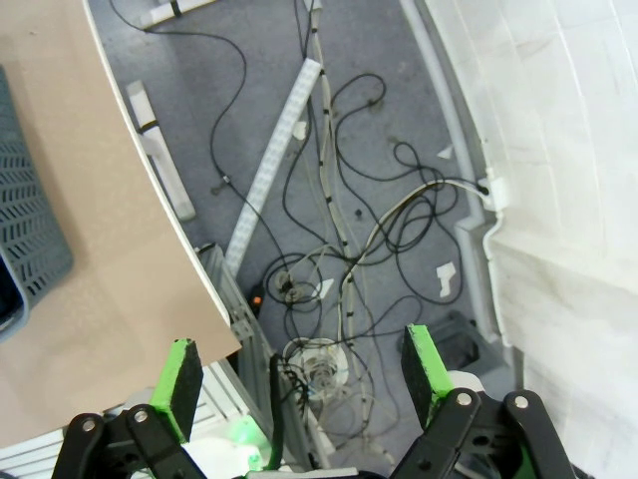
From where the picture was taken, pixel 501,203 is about 1.3 metres away.
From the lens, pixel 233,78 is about 1.1 metres away.
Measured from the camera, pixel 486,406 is 0.1 metres away.
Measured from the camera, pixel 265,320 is 1.3 metres away.
